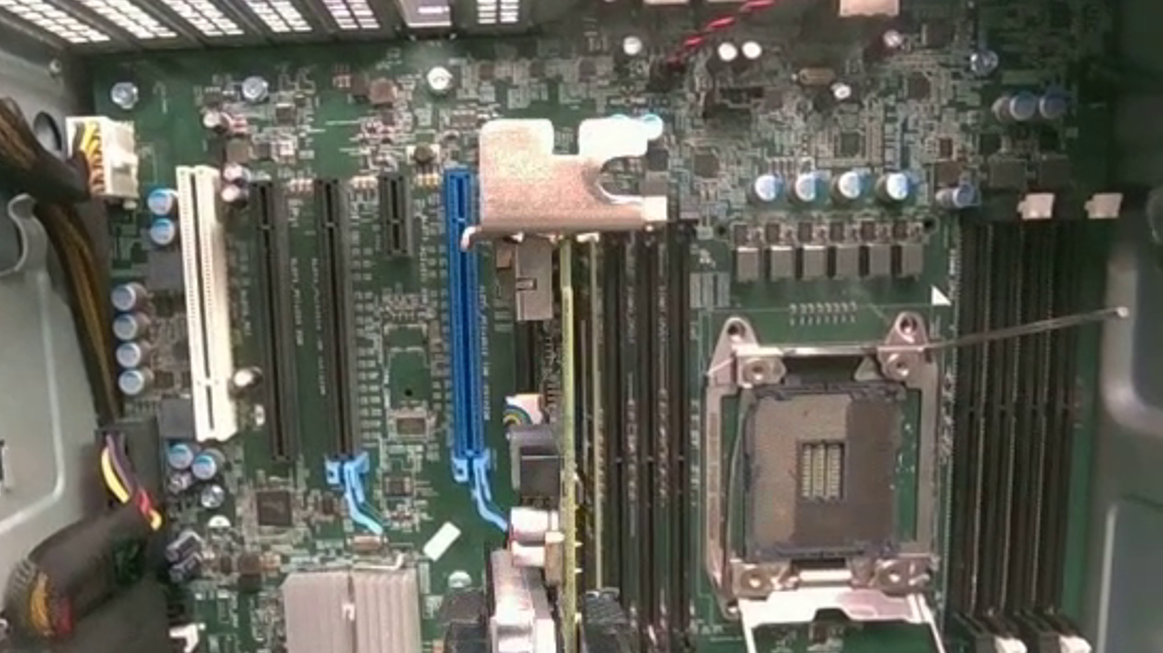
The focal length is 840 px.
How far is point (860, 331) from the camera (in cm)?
27.0
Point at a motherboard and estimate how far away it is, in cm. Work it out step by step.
Location: (688, 374)
Endpoints: (121, 384), (1090, 359)
Apparent size = sqrt((1090 - 121)^2 + (384 - 359)^2) = 969 px
Real size: about 31.6 cm
Depth = focal length * real size / apparent size = 840 * 31.6 / 969 = 27.4 cm
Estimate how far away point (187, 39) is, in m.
0.251
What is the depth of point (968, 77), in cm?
26.0
